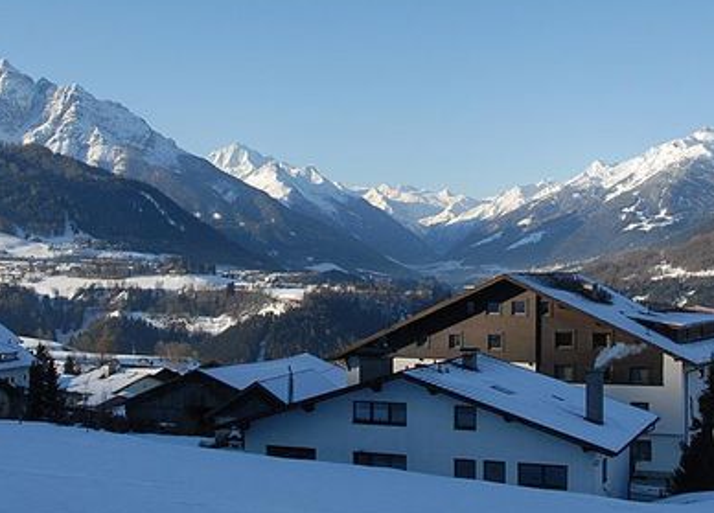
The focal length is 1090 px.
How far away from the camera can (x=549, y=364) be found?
53.2m

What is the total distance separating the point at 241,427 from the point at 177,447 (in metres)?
5.21

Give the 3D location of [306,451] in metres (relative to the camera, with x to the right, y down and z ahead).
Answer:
(-1.56, 6.04, 33.93)

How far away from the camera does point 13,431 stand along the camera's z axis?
96.8ft

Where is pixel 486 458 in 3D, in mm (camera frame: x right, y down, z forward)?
(3820, 5951, 32120)

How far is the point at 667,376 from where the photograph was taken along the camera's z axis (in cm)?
5038

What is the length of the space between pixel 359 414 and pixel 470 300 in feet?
73.3

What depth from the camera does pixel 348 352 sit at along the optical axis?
52.2 meters

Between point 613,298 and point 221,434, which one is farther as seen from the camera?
point 613,298

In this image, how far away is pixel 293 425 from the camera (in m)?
34.2

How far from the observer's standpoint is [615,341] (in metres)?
51.8

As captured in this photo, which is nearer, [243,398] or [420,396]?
[420,396]

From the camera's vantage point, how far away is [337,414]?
1334 inches

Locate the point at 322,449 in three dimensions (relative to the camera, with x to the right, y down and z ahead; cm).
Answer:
(-105, 597, 3382)

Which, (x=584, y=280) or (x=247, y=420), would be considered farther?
(x=584, y=280)

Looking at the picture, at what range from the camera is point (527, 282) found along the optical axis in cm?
5395

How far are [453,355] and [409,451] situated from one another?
21689 millimetres

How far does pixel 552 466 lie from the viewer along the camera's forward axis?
1234 inches

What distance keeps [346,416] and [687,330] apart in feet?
91.2

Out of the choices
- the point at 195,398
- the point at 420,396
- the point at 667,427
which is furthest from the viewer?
the point at 195,398

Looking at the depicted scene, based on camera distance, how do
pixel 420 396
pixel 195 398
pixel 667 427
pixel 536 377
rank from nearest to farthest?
pixel 420 396, pixel 536 377, pixel 667 427, pixel 195 398

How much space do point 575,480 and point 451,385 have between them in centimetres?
454

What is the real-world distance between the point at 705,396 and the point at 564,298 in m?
19.2
